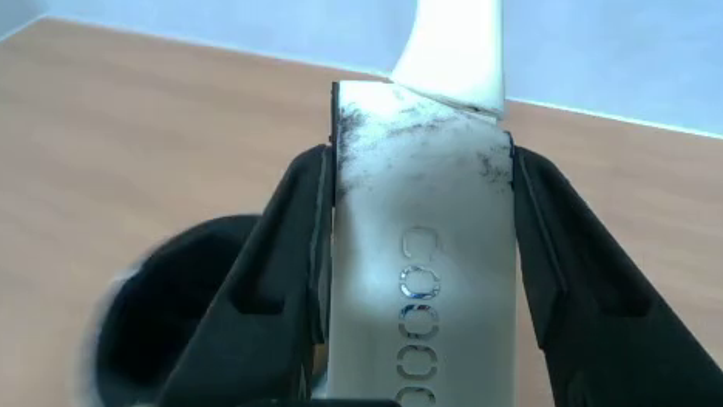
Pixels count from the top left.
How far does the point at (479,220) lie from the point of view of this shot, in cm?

I'd estimate 13.5 centimeters.

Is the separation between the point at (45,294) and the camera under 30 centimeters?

Nope.

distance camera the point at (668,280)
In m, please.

Maybe 0.474 meters.

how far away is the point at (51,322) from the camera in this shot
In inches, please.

21.2 inches.

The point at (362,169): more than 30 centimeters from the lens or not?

Nope.

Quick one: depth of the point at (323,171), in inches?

5.1 inches, roughly.

